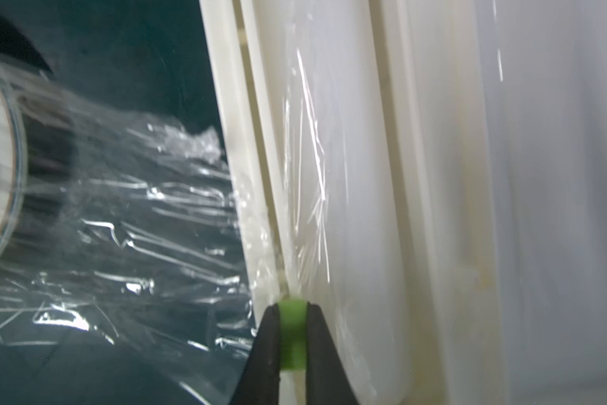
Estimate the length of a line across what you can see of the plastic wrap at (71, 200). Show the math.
Real size: about 14.1 cm
Endpoints: (38, 344), (94, 104)
Size in pixels = sqrt((94 - 38)^2 + (344 - 104)^2) = 246 px
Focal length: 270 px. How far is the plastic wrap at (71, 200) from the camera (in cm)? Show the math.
Distance from the camera = focal length * real size / size in pixels = 270 * 14.1 / 246 = 15.5 cm
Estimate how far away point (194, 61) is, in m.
0.167
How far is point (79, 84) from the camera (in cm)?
15.8
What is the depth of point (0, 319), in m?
0.159
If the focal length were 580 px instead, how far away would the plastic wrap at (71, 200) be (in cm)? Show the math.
Distance from the camera = focal length * real size / size in pixels = 580 * 14.1 / 246 = 33.2 cm
